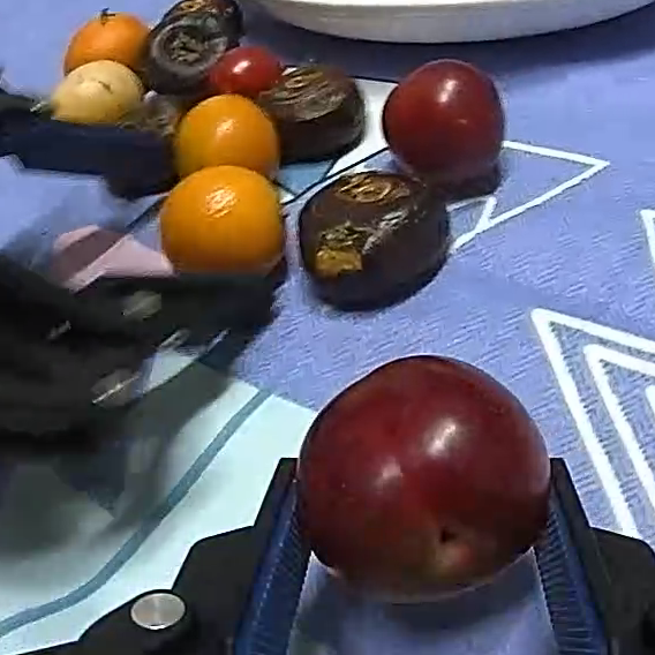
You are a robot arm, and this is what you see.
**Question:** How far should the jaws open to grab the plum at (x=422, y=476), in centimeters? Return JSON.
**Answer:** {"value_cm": 3.8}

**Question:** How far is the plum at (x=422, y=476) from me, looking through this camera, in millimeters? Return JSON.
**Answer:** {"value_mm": 97}

